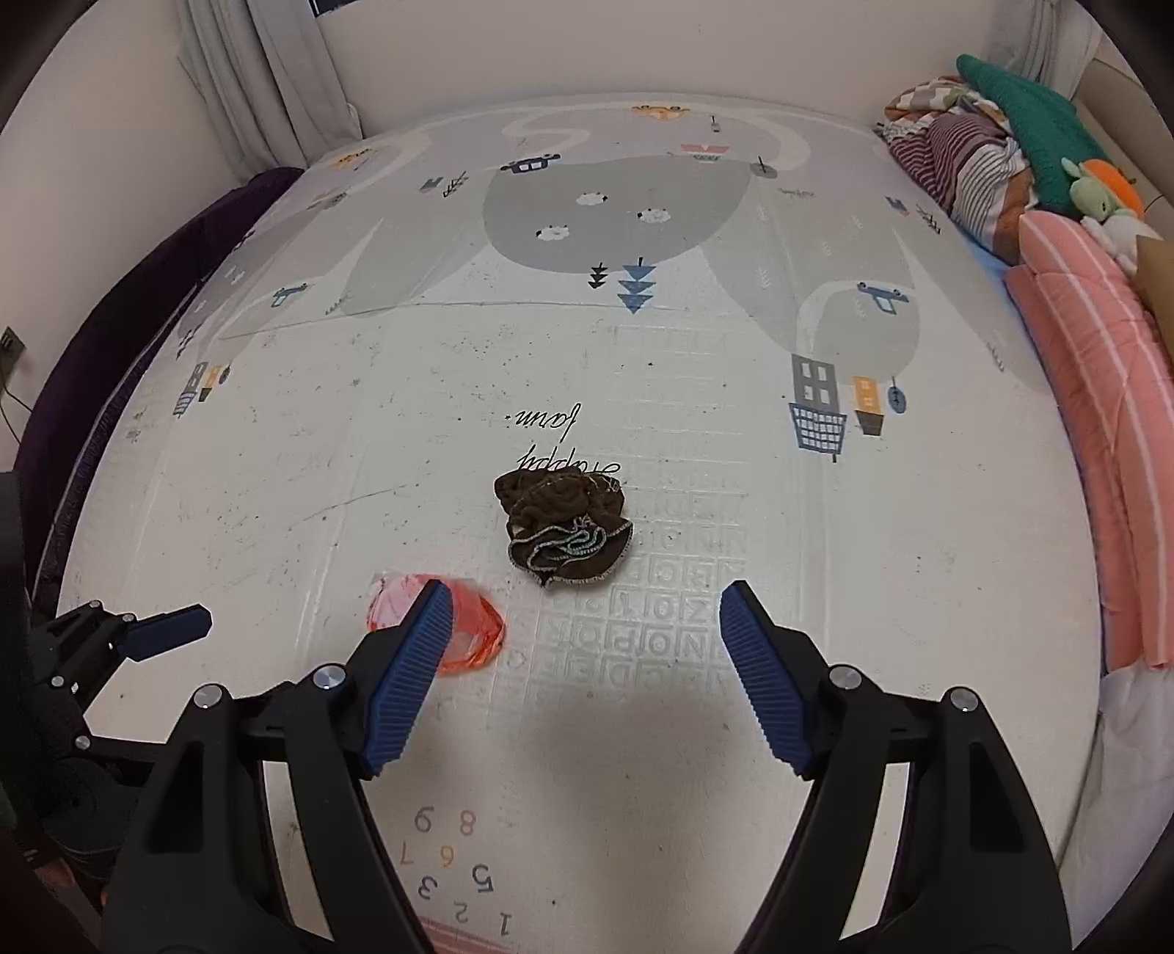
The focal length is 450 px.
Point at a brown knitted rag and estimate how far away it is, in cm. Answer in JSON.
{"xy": [569, 531], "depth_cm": 28.5}
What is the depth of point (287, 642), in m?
0.315
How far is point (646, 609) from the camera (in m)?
0.304
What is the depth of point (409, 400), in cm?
40.4
